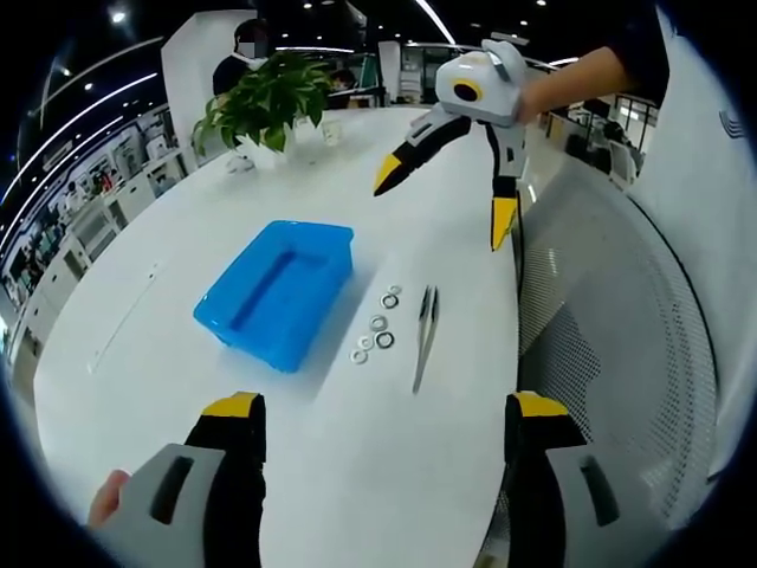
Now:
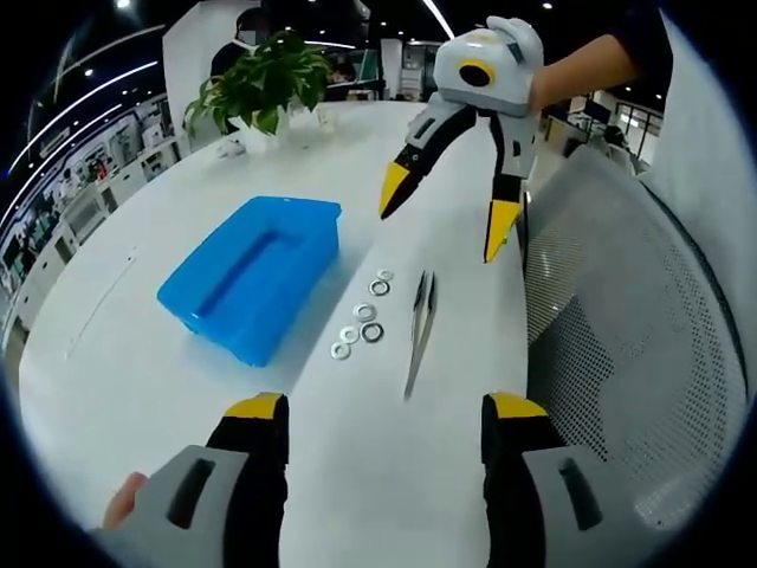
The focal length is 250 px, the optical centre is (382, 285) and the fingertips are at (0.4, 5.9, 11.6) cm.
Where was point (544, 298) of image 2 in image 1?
[536, 306]
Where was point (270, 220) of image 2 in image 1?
[288, 243]
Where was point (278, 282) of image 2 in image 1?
[305, 303]
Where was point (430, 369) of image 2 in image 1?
[435, 369]
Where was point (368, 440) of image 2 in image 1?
[384, 430]
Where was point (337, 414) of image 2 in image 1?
[358, 409]
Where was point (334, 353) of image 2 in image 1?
[353, 358]
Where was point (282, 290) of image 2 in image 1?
[308, 309]
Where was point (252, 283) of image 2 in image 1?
[277, 300]
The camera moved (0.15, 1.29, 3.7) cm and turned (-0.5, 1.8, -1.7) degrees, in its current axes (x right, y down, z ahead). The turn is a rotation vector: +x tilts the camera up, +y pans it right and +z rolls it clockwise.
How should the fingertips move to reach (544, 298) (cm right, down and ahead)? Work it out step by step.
Match in image 1: (536, 306)
Lens distortion: too large to triangulate
Depth ≈ 24.7 cm
Right of the camera ≈ 18.9 cm
Down from the camera ≈ 1.5 cm
From the fingertips = (right, down, depth) - fingertips = (18.9, 1.5, 24.7) - (0.4, 5.9, 11.6) = (18.5, -4.4, 13.1) cm
Would the fingertips close on that exact spot? no
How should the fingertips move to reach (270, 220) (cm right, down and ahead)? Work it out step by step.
Match in image 1: (288, 243)
Lens distortion: too large to triangulate
Depth ≈ 27.4 cm
Right of the camera ≈ -13.6 cm
Down from the camera ≈ -7.9 cm
From the fingertips = (right, down, depth) - fingertips = (-13.6, -7.9, 27.4) - (0.4, 5.9, 11.6) = (-14.0, -13.8, 15.8) cm
Would the fingertips close on that exact spot? no
